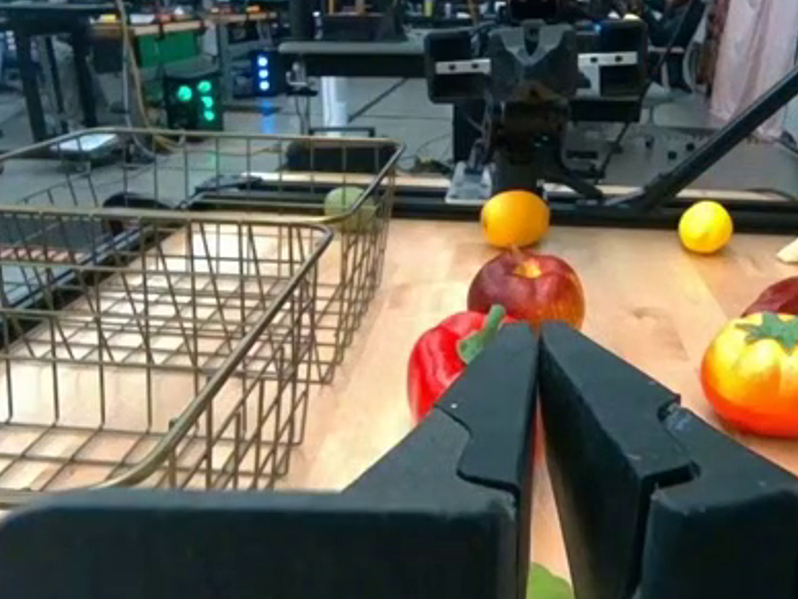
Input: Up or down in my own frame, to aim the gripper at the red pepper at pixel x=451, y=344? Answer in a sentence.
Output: Shift down.
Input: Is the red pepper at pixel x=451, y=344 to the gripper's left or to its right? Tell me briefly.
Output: Easy: left.
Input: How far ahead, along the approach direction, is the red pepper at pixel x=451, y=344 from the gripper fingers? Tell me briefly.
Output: 7.4 inches more.
